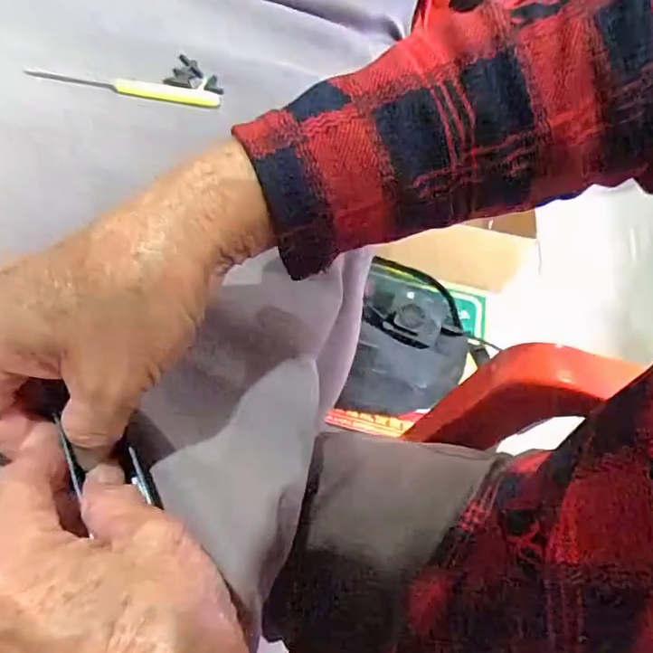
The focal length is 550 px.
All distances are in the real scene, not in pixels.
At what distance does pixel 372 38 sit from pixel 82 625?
424 mm

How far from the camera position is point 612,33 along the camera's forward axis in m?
0.197

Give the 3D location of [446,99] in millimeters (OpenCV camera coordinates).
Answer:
(43, -82, 197)

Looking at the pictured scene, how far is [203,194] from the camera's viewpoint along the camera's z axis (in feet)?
0.586

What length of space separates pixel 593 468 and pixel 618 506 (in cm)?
1.4

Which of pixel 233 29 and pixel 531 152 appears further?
pixel 233 29

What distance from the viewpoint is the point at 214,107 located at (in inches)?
14.11

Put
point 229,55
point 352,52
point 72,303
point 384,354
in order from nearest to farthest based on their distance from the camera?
point 72,303, point 229,55, point 352,52, point 384,354

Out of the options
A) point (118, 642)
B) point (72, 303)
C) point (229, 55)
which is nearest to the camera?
point (118, 642)

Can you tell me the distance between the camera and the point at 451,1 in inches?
31.32

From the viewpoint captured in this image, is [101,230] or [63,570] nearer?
[63,570]

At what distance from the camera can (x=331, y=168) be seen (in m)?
0.190

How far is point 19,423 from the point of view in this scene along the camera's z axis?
213 millimetres

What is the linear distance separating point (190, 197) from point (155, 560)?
0.378 ft

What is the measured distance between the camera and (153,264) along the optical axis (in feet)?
0.574

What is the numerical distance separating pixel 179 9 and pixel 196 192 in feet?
0.948

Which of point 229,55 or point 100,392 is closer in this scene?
point 100,392

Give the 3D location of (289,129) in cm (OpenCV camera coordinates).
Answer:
(-1.2, -6.7, 18.5)

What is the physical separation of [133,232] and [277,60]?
272mm

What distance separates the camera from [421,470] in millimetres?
366

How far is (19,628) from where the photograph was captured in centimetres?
14.7

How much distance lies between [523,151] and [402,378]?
1.767 feet

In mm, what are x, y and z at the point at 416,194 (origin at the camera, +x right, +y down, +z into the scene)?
(34, -50, 206)
